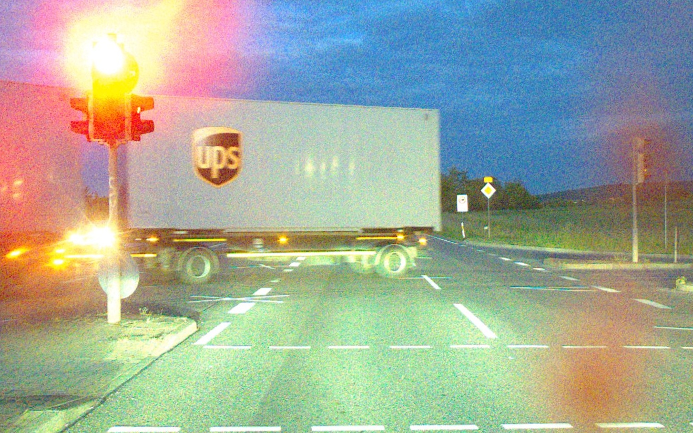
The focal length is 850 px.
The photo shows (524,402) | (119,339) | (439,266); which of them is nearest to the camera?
(524,402)

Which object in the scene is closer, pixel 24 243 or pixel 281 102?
pixel 24 243

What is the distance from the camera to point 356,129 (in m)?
20.1

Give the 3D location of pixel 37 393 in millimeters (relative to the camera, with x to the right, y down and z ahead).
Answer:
(-2566, 1403, 7141)

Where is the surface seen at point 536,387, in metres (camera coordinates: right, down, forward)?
(1.68, 1.44, 7.49)

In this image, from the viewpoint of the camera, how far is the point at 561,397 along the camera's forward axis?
7.07 meters

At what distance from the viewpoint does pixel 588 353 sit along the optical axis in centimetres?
939

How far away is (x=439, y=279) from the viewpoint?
20.0m

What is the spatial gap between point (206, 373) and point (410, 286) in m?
10.2

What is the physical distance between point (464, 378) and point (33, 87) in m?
12.0

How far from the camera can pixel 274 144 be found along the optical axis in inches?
764

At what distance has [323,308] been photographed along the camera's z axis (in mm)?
13808

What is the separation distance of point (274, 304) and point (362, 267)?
9.97 m

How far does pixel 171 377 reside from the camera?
804cm

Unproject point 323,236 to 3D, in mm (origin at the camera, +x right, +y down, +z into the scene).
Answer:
(-548, 465, 20546)

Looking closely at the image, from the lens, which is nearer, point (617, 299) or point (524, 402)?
point (524, 402)

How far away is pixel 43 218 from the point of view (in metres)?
16.7

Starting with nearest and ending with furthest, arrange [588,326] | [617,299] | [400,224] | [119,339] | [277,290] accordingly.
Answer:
1. [119,339]
2. [588,326]
3. [617,299]
4. [277,290]
5. [400,224]

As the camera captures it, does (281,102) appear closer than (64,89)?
No

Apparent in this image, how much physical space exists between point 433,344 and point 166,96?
35.1ft

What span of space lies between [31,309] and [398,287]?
7.27 m

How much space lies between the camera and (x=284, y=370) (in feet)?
27.7

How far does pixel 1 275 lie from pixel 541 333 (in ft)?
34.0
